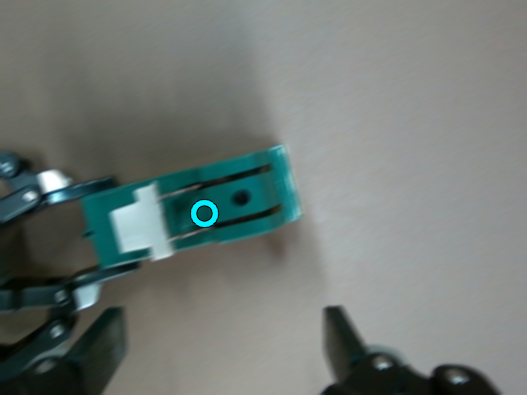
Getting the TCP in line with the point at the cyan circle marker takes 0.5 inches left and 1.8 inches up.
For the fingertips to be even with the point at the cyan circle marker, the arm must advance 1.1 inches.
